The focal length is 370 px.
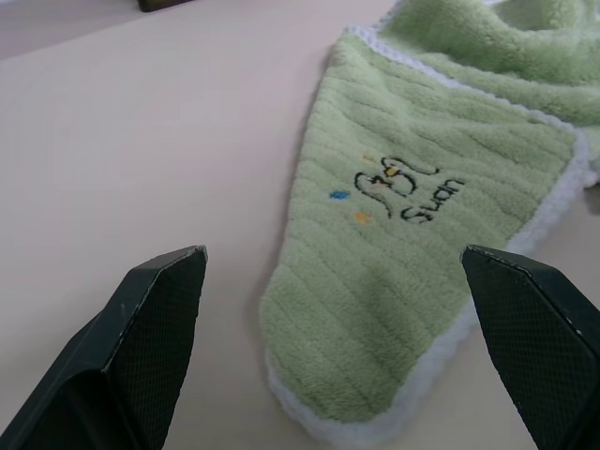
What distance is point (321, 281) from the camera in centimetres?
14.9

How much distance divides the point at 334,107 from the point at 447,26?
0.104 meters

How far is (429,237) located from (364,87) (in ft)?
0.425

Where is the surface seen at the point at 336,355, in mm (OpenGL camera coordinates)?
(13, -45, -130)

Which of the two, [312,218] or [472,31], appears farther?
[472,31]

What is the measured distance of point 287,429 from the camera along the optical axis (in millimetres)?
117

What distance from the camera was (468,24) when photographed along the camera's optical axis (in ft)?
0.801

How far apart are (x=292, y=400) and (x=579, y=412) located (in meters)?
0.083

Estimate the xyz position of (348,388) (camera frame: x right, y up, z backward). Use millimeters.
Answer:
(16, -54, -122)

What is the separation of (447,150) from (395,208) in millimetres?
56

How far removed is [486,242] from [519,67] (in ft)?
0.475

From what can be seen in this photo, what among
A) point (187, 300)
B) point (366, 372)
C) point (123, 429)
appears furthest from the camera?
point (366, 372)

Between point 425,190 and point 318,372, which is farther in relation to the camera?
point 425,190

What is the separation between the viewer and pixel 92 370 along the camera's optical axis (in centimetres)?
5.5

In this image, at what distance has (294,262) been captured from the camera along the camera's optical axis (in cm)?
15.6

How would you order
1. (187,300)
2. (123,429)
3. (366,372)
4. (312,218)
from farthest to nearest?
(312,218) → (366,372) → (187,300) → (123,429)

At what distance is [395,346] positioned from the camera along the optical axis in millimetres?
131

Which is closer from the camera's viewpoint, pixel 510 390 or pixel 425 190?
pixel 510 390

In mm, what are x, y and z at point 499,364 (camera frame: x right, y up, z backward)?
(45, -31, -83)

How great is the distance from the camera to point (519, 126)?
0.663ft

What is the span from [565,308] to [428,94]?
7.85 inches

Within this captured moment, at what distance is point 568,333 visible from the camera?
6.2cm

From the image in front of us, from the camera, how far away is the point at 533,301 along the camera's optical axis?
0.071 m
